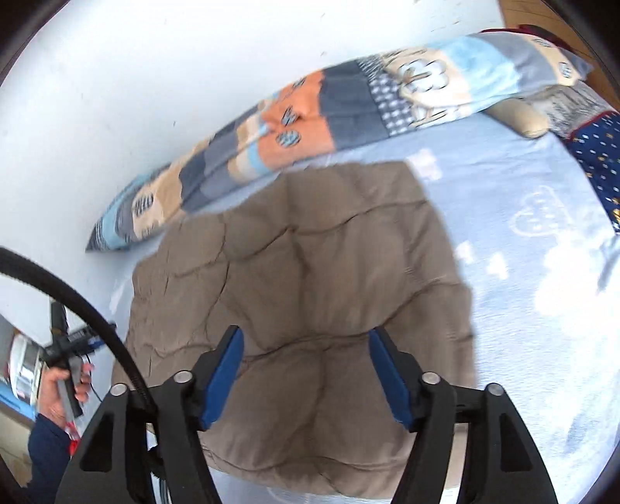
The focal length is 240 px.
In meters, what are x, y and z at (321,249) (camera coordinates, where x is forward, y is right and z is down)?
(0.202, 0.014, -0.015)

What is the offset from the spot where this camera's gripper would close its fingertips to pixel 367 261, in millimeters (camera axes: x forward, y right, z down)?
(54, 48, -42)

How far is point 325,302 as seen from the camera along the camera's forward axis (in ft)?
0.61

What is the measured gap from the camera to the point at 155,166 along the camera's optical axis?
3.482ft

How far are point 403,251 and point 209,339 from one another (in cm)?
18.9

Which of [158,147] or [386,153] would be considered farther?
[158,147]

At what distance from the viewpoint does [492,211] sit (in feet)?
0.80

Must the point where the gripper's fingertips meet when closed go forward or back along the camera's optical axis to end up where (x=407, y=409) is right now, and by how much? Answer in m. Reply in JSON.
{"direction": "back", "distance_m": 0.069}

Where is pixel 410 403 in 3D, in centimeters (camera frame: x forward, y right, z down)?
(6.2, 3.3, 4.3)

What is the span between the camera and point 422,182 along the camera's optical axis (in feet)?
1.12

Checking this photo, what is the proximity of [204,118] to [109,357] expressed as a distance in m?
1.01

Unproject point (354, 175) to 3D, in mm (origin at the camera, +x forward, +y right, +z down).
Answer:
(227, 50, -94)

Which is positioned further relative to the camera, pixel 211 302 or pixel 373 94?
pixel 373 94

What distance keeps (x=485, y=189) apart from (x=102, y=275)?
130.9 centimetres

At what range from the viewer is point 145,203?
680mm

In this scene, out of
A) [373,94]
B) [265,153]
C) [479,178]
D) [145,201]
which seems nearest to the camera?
[479,178]

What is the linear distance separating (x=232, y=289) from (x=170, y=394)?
0.17 m

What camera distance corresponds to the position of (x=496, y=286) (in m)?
0.20

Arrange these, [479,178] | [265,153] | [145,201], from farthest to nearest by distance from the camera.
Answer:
[145,201], [265,153], [479,178]

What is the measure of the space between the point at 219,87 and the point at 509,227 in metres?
1.06

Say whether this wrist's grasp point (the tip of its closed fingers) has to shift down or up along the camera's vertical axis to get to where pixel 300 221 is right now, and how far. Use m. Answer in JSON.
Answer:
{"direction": "up", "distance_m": 0.079}

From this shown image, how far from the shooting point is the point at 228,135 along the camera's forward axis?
56.0 centimetres

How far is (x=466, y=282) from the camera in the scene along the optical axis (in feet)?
0.72

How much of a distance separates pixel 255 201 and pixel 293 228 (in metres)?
0.07

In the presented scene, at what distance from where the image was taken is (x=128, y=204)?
0.69 metres

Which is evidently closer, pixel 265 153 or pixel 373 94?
pixel 373 94

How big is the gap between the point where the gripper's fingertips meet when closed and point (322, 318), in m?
0.05
